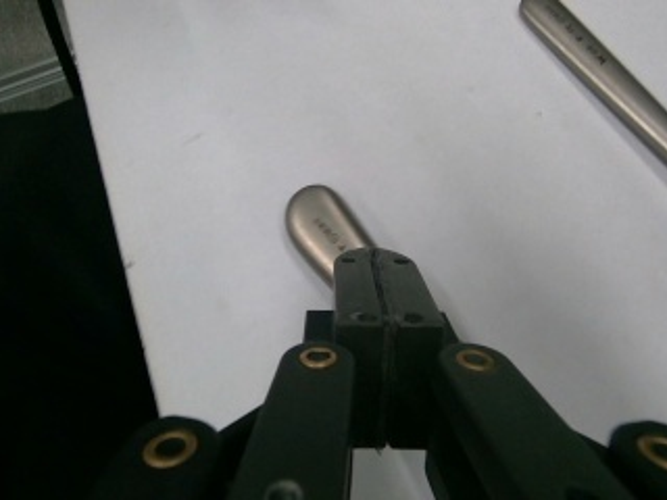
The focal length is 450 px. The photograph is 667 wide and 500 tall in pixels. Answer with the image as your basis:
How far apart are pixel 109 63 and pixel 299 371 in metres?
0.152

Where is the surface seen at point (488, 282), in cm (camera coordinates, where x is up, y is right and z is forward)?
(-0.8, 4.0, 11.7)

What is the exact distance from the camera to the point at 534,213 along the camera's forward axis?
12.3cm

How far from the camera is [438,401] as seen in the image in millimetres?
65

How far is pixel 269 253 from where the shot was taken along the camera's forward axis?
126mm

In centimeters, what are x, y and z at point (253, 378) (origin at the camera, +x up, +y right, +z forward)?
(-3.2, -2.0, 11.2)

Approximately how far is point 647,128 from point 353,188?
86mm

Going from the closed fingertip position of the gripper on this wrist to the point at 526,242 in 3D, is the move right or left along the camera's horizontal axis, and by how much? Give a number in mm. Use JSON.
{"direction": "right", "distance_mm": 44}

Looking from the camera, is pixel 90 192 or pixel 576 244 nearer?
pixel 576 244

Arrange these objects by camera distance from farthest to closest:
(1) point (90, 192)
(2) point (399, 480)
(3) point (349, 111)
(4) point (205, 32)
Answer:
(1) point (90, 192), (4) point (205, 32), (3) point (349, 111), (2) point (399, 480)

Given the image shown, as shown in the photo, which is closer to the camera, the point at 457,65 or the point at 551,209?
the point at 551,209

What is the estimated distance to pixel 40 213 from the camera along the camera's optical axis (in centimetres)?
21.4

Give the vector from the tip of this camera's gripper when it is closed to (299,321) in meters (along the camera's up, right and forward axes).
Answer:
(-0.012, -0.016, 0.004)

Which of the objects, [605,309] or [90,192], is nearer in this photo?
[605,309]

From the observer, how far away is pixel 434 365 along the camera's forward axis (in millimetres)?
68

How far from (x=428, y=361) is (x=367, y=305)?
14 mm

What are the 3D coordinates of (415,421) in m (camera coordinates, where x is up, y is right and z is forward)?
(-0.028, 0.013, 0.073)

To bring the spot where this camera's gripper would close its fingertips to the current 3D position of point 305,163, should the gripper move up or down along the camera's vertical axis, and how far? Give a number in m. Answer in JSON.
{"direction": "up", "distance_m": 0.033}

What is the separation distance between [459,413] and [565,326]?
0.216 feet

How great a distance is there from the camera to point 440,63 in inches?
5.82

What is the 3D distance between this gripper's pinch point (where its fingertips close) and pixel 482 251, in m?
0.034

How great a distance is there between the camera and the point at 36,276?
20.1 cm

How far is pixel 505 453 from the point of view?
4.9cm

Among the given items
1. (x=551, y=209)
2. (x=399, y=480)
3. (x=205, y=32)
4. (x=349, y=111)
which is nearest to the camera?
(x=399, y=480)

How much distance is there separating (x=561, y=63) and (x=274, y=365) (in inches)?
5.00

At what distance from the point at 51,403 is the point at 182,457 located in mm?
163

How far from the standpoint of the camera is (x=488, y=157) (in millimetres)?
132
